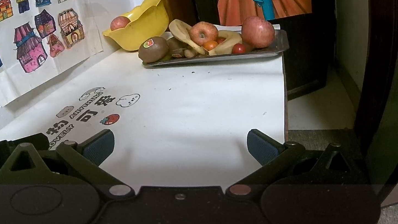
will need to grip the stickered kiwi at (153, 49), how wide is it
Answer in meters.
Looks like 0.066 meters.

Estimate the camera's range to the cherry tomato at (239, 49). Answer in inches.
Approximately 14.1 inches.

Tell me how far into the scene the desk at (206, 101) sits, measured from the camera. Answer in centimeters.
That's 27.5 centimeters.

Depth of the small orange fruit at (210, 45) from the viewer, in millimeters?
Roughly 414 millimeters.

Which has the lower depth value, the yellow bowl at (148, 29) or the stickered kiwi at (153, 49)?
The closer one is the stickered kiwi.

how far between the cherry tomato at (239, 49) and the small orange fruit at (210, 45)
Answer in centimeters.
I'd say 7.2 centimeters.

